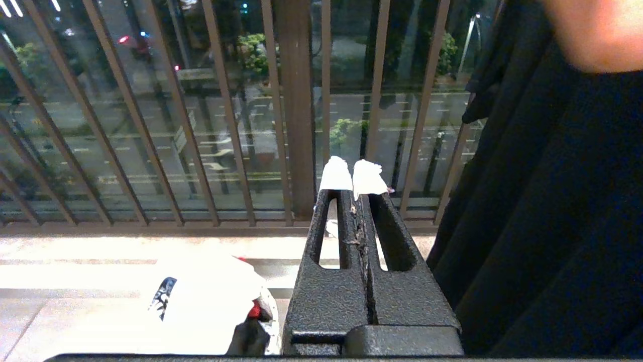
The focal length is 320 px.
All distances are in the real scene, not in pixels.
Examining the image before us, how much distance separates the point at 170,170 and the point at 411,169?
30.02 inches

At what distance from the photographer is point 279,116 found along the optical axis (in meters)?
0.88

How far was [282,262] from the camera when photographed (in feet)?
3.77

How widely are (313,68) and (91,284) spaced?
1.25 metres

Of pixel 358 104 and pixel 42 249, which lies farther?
pixel 42 249

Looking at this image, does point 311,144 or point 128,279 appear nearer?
point 311,144

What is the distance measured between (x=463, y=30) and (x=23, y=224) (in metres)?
1.58

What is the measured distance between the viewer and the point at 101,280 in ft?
4.25

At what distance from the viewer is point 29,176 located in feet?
3.46

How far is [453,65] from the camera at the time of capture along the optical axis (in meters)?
0.79

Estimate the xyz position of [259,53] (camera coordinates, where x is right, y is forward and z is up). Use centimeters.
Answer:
(-15.1, 77.1, 31.0)

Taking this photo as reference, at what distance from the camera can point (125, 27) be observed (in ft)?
2.40

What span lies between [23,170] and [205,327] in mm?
812

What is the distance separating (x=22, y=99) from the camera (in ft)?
2.83

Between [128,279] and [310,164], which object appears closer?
[310,164]

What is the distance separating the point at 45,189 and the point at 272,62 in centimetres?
92.1

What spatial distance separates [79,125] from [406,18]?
0.92m

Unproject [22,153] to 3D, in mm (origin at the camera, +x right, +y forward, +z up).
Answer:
(-912, 978, 94)

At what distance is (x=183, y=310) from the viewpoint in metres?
0.82

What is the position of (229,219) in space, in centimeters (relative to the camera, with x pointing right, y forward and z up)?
(-33.9, 117.9, -12.9)

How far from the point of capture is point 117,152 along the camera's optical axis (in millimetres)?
984
